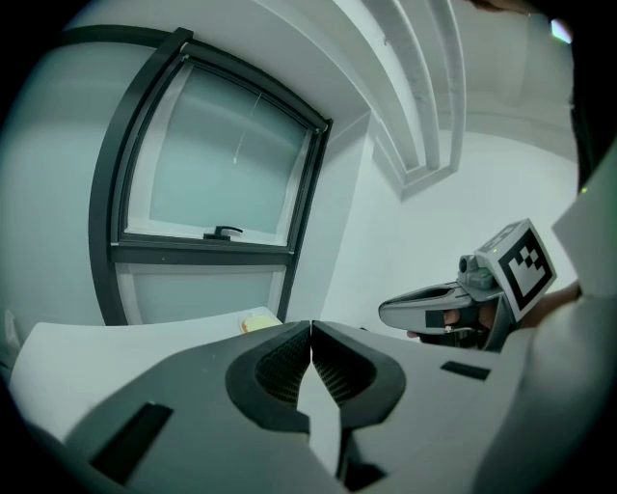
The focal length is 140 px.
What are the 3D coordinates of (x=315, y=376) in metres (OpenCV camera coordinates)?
(0.013, 0.318, 0.289)

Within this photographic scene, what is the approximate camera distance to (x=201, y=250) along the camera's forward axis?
0.51 meters

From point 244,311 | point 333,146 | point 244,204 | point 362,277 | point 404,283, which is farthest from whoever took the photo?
point 404,283

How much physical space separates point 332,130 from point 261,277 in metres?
0.98

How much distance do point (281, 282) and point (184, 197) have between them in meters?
0.70

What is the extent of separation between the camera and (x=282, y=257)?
2.678 feet

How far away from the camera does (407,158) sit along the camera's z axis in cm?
115.2

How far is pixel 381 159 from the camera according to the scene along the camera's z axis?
0.85m

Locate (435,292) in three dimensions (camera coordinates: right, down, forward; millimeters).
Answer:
(146, 53, 136)

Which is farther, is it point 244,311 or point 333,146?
point 333,146

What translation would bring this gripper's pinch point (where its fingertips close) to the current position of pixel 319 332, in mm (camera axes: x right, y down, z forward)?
(-2, 6, -16)

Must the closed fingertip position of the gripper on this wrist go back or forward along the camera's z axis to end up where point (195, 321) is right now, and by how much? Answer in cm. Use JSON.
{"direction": "forward", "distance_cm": 23.3}

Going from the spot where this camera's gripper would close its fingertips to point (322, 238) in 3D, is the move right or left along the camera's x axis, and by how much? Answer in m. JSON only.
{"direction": "right", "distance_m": 0.054}

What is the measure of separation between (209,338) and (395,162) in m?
1.58

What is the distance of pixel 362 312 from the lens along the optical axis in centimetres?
128.8

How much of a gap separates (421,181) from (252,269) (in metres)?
1.68

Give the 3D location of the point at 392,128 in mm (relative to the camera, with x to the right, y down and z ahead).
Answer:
(632, -917, 842)

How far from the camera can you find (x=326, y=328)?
0.09 meters

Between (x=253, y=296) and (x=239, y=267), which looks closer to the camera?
(x=239, y=267)

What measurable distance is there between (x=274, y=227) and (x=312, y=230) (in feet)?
0.70

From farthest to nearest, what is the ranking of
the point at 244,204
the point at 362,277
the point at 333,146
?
the point at 362,277
the point at 333,146
the point at 244,204

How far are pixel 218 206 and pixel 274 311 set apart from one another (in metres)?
0.74

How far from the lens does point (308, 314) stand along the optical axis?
77.5cm

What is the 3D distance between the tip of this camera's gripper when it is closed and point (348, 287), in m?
0.81

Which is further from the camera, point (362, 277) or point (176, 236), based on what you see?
point (362, 277)

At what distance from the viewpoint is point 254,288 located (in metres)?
0.81

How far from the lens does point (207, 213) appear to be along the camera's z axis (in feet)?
1.77
